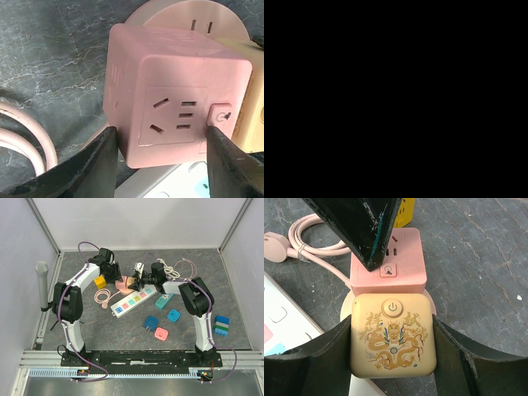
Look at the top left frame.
Operator: Camera-wise, the round pink disc at column 191, row 13 or the pink cube socket at column 174, row 103, which is closer?
Robot: the pink cube socket
Operator: I'm wondering how far the pink cube socket at column 174, row 103 is from the round pink disc at column 191, row 13.
Robot: 7.6 centimetres
Operator: What's the distance from my viewpoint to pixel column 164, row 38?
Robot: 14.7 centimetres
Operator: For my depth test, please say which of pixel column 218, row 183 and pixel column 208, row 122 is the farther object.
Robot: pixel column 208, row 122
Operator: Please report the distance between the lens and pixel column 213, row 132.
Robot: 12.7 centimetres
